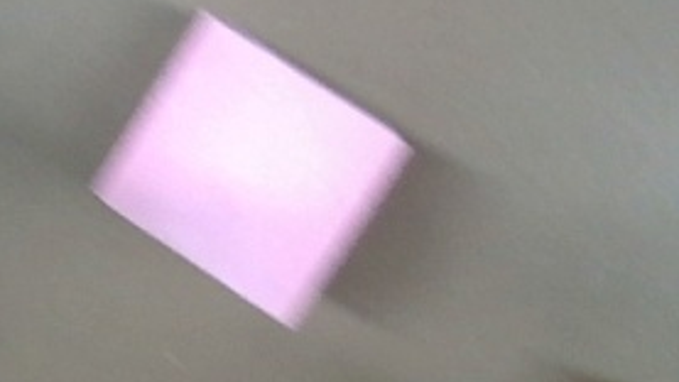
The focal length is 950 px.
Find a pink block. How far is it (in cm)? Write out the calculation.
Location: (241, 160)
Opposite edges: (143, 101), (354, 237)
Size in the image = sqrt((354 - 143)**2 + (237 - 101)**2) = 251 px
Real size ~ 6.7 cm
Depth = focal length * real size / size in the image = 950 * 6.7 / 251 = 25.4 cm
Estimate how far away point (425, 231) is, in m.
0.311
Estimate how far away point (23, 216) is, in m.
0.323
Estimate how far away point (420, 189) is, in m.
0.311
